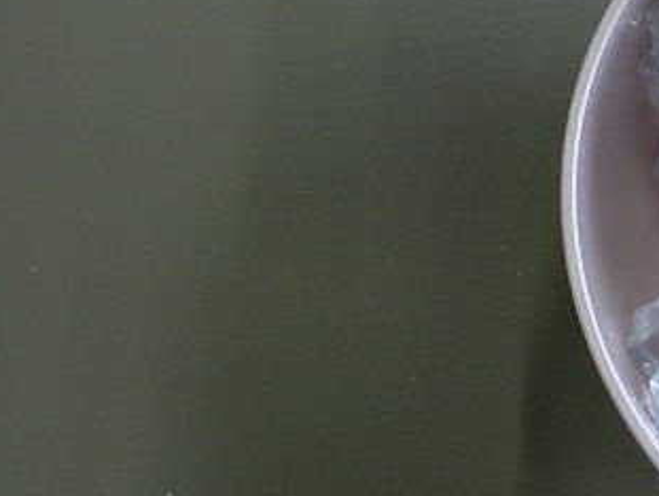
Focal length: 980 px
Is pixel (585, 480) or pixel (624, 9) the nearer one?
pixel (624, 9)
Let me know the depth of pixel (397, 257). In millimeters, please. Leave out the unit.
334
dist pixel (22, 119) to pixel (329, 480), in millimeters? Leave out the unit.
165
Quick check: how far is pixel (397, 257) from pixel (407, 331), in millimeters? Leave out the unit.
25
